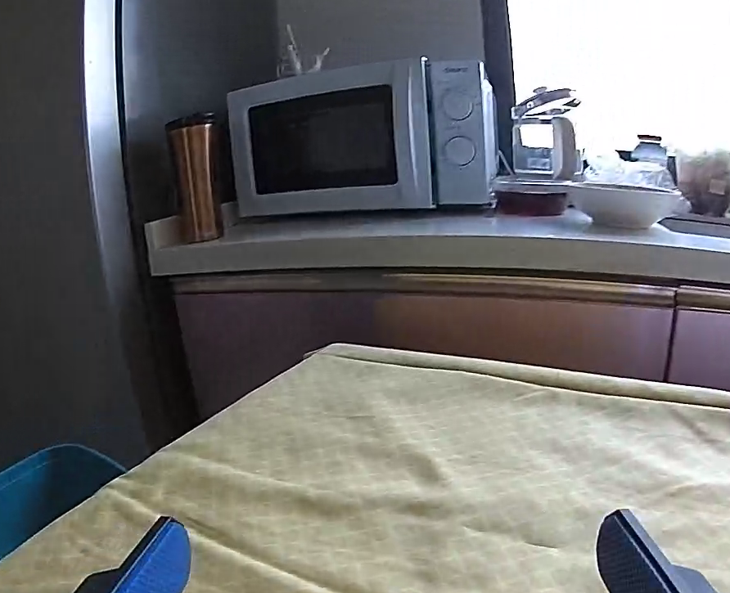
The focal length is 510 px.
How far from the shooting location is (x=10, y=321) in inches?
30.78

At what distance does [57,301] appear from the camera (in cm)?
71.9

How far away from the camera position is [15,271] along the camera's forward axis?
2.431 ft

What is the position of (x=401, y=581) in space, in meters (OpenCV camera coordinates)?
(0.016, 0.128, 0.201)

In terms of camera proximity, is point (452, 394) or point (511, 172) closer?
point (452, 394)

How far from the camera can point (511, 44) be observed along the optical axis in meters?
1.103

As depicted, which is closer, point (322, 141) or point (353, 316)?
point (353, 316)

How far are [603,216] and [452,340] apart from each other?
29.3 cm

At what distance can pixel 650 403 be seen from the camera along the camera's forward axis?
0.322 m

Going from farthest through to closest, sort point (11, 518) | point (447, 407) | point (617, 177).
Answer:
point (617, 177) → point (11, 518) → point (447, 407)

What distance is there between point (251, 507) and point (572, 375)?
259mm

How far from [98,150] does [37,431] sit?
59.6cm

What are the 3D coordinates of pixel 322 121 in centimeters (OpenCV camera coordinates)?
(-7.1, -29.5, 80.6)

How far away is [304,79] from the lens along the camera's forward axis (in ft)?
2.592

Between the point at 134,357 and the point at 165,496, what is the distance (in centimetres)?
51.4

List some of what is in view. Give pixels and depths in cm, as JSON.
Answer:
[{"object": "yellow cloth", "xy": [387, 469], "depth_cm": 28.7}]

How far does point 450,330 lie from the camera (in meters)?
0.631

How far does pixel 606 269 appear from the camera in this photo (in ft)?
1.802
